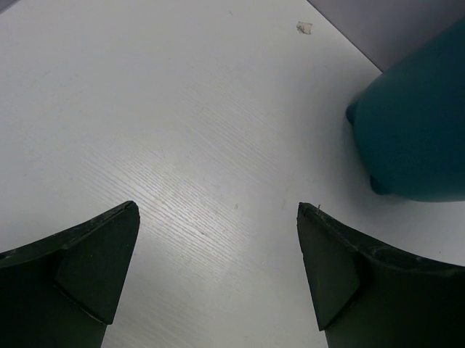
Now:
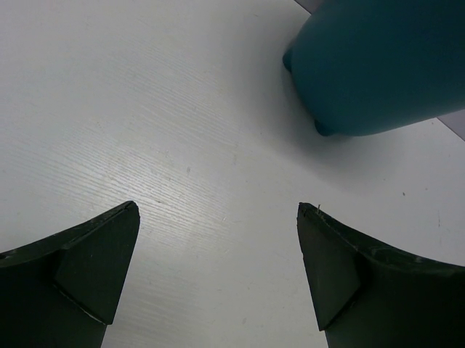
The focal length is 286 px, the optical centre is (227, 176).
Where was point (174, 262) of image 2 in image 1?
[205, 298]
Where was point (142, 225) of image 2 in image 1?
[183, 253]
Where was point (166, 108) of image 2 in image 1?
[225, 143]
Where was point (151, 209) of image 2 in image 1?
[194, 240]
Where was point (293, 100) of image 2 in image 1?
[351, 153]
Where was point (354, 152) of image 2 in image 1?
[409, 217]
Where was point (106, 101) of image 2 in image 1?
[172, 129]
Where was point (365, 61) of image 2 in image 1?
[438, 128]
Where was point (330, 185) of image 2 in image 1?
hidden
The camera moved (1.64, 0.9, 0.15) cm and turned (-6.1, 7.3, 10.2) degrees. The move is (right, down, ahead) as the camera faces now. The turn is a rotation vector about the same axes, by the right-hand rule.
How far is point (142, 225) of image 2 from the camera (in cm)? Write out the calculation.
Match in image 1: (183, 253)
Lens distortion: small
Without the rotation = (183, 253) rotated by (6.1, -7.3, -10.2) degrees = (158, 232)
Shift in x = 158 - 142 = 16 px
Pixels from centre = 158 - 227 = -69 px
Depth = (focal length · move right - pixels from centre · move ahead) / shift = (286 · 1.64 - (-69) · 0.15) / 16 = (469.04 - (-10.35)) / 16 = 479.39 / 16 = 30.0 cm
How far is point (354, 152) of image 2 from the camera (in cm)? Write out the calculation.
Match in image 1: (409, 217)
Lens distortion: small
Without the rotation = (409, 217) rotated by (6.1, -7.3, -10.2) degrees = (362, 157)
Shift in x = 362 - 354 = 8 px, too small to triangulate
Depth ≈ 47.2 cm
